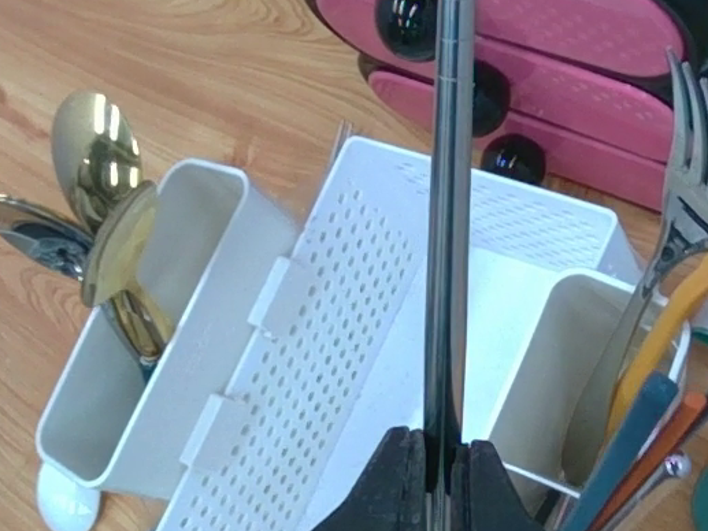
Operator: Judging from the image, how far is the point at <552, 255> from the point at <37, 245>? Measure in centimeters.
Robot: 20.8 cm.
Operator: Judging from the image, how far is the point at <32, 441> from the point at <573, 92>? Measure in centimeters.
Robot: 36.7 cm.
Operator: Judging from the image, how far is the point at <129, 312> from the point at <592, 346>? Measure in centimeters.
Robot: 17.0 cm.
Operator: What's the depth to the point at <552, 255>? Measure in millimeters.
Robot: 388 mm.
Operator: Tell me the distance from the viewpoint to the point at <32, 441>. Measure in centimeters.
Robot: 52.1 cm.
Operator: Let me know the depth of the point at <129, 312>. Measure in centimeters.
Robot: 33.8 cm.
